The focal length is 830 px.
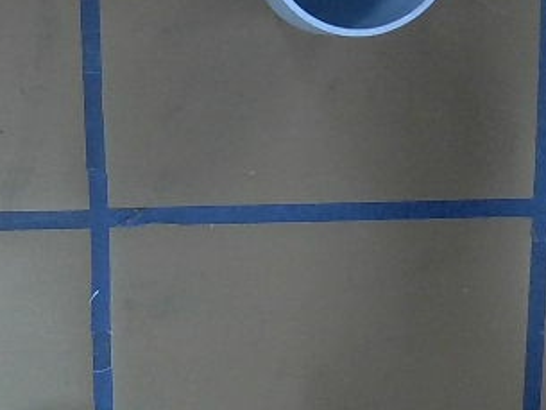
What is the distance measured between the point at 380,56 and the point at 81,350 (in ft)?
0.729

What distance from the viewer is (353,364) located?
1.520ft

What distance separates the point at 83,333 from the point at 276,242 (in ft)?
0.378

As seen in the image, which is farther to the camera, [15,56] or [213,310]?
[213,310]

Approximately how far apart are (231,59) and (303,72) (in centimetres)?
3.8

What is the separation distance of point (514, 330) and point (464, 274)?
0.043m

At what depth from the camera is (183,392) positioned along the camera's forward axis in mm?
453

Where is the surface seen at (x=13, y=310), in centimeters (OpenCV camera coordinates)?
(-13.9, 5.7, 43.3)

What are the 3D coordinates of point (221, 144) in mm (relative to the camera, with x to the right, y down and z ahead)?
(-27, -32, 437)

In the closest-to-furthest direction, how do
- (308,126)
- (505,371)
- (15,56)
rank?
1. (15,56)
2. (308,126)
3. (505,371)

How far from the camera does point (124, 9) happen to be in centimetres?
42.0

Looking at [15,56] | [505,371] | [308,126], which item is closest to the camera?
[15,56]

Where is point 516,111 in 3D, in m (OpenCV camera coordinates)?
(0.127, -0.049, 0.456)

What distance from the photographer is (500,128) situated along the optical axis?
45.6 cm

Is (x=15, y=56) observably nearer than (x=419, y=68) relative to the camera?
Yes

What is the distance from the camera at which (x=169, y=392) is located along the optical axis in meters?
0.451

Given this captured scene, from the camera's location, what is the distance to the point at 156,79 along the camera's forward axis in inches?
16.83

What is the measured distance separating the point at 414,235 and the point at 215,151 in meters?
0.116

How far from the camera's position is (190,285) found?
0.445 metres

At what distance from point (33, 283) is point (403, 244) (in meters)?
0.200

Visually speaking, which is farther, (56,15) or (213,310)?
(213,310)

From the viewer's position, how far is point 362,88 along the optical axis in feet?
1.454

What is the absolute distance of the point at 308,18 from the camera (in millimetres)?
331
